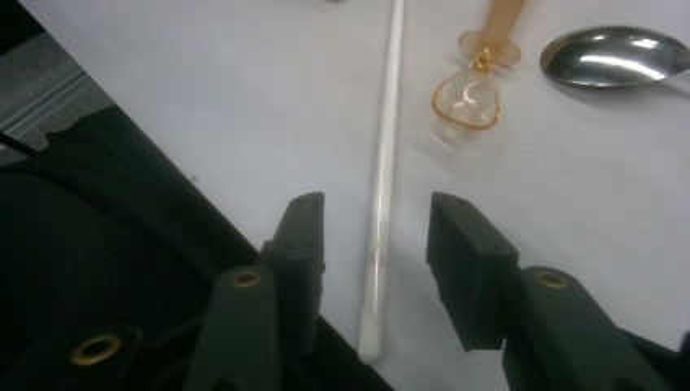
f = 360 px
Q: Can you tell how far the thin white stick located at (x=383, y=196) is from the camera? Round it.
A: 14 cm
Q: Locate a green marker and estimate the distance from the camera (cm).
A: Not in this picture
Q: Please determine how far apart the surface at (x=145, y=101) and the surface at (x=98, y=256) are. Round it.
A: 8 cm
